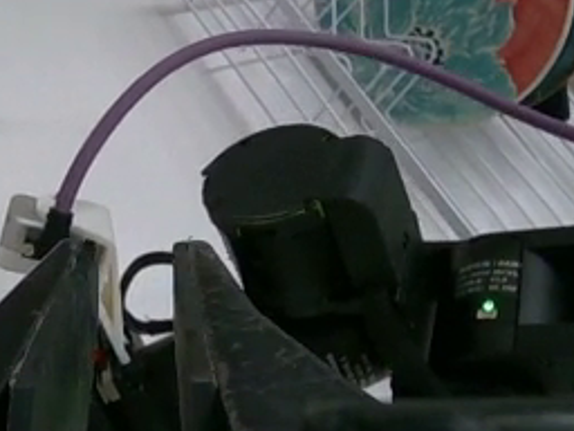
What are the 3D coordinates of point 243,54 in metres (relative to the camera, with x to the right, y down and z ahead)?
(-0.036, -0.130, 0.706)

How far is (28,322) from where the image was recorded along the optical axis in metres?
0.100

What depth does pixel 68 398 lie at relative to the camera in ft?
0.369

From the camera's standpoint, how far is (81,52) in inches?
24.65

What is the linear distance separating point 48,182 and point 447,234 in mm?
311

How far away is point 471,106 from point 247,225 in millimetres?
390

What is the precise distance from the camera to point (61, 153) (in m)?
0.565

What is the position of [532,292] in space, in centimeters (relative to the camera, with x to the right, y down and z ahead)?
(9.0, 2.8, 34.6)

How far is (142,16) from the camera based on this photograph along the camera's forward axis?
2.232 feet

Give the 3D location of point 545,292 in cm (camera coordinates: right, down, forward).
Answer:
(9.6, 2.8, 34.7)

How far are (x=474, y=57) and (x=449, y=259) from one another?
32.0cm

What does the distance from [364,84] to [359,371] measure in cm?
41.5

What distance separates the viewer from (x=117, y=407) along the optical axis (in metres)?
0.336

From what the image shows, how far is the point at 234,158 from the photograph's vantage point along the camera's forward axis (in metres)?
0.347

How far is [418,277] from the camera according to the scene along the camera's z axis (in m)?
0.354

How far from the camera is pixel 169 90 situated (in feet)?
2.115

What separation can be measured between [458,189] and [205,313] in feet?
2.106
